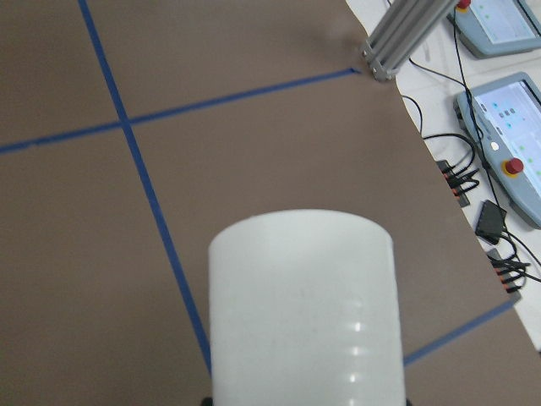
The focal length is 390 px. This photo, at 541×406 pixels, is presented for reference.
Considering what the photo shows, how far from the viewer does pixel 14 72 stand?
0.461 meters

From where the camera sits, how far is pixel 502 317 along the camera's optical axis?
1.702 ft

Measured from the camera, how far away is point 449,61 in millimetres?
815

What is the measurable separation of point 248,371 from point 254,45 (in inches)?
20.81

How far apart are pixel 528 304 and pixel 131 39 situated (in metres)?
0.743

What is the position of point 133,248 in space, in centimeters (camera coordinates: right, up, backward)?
(-15.2, -5.1, -42.8)

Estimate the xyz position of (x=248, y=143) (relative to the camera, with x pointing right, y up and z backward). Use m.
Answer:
(-0.029, 0.076, -0.510)

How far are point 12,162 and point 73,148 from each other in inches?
2.51

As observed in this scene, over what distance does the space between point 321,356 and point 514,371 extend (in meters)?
0.514

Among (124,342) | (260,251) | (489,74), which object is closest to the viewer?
(260,251)

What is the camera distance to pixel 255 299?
0.122 meters

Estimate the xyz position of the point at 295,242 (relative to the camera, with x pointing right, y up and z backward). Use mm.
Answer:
(8, -13, -125)

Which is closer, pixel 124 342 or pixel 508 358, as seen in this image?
pixel 124 342

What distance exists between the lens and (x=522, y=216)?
705 mm

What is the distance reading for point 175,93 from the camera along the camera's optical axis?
0.507 m

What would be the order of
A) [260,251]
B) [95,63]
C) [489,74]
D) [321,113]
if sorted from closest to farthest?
[260,251] < [95,63] < [321,113] < [489,74]

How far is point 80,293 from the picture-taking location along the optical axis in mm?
400

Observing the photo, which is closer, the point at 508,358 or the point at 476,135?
the point at 508,358

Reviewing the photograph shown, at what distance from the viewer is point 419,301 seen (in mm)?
496

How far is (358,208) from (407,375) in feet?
0.687

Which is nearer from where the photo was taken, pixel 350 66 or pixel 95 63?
pixel 95 63

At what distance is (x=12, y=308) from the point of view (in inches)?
14.94

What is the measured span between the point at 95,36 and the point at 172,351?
0.402 m
